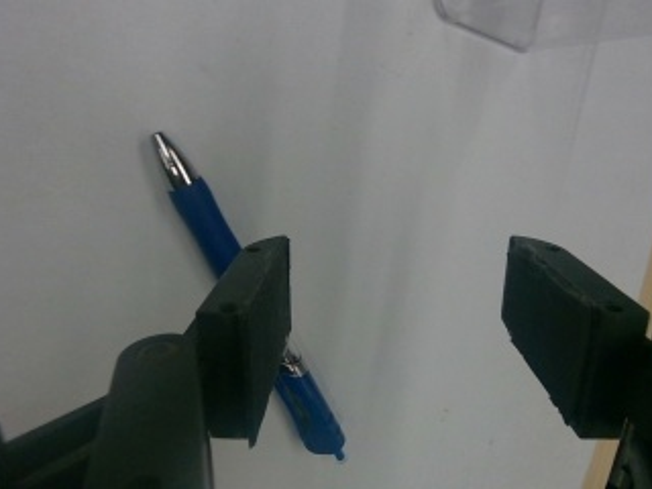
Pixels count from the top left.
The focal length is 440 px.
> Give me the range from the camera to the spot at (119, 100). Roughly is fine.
Approx. 0.13 m.
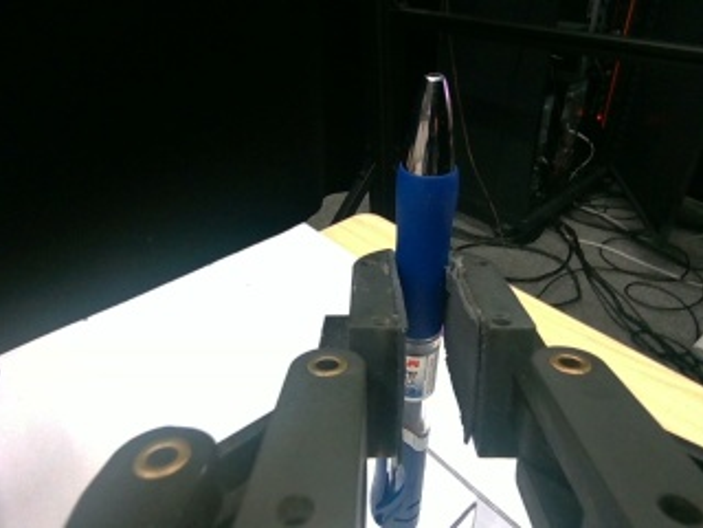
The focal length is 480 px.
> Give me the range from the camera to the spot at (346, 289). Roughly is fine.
Approx. 0.47 m.
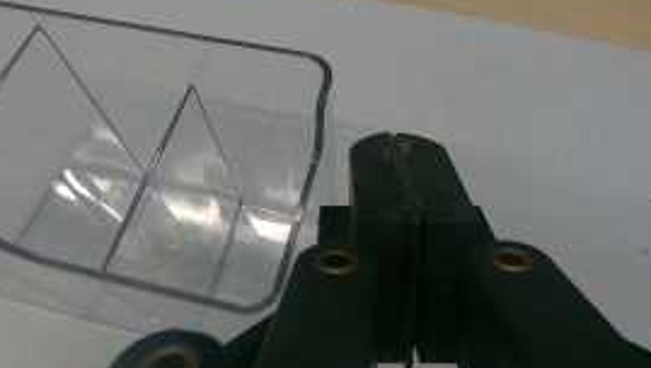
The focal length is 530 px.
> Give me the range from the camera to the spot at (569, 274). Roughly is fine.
Approx. 0.21 m.
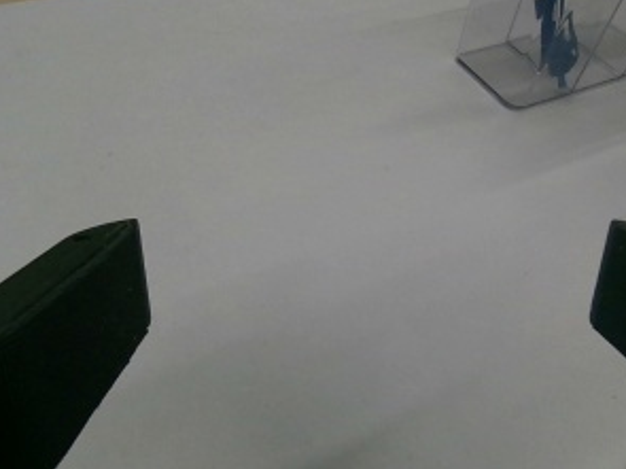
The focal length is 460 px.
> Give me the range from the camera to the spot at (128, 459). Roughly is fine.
Approx. 0.15 m.
